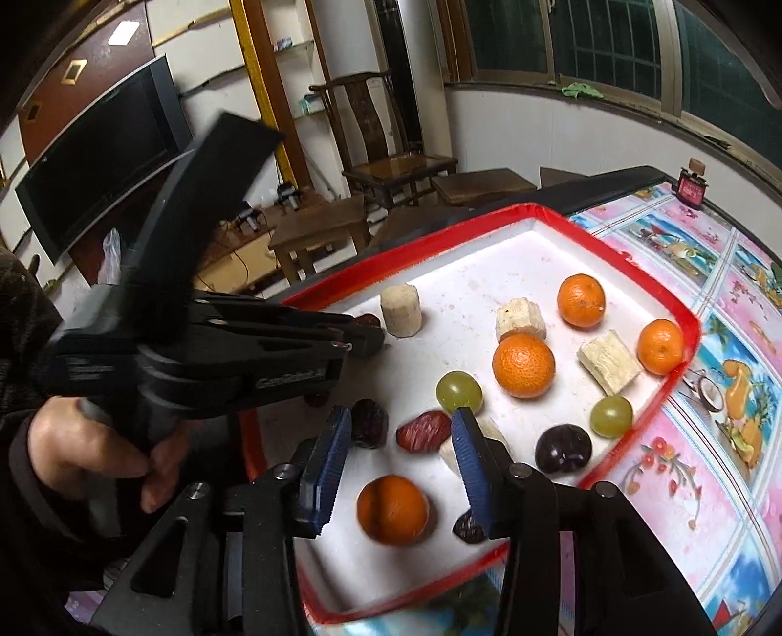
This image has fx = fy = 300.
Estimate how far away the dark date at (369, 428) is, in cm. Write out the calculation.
True size ≈ 2.7 cm
Endpoints: (369, 398), (369, 449)
Apparent size = 449 − 398 = 51 px
Depth = focal length × true size ÷ apparent size = 300 × 2.7 ÷ 51 = 15.9 cm
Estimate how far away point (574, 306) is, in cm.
17.1
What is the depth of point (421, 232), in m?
0.30
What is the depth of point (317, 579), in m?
0.11
